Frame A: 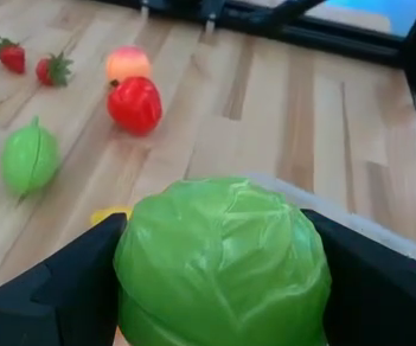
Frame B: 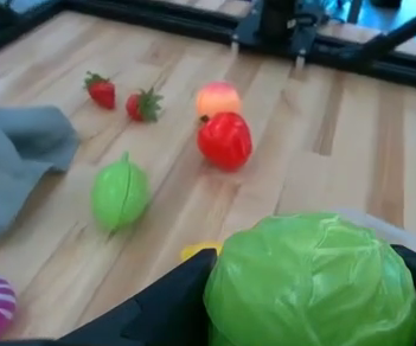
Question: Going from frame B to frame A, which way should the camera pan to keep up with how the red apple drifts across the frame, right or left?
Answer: left

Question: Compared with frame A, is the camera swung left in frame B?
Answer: yes

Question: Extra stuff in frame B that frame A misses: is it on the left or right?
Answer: left

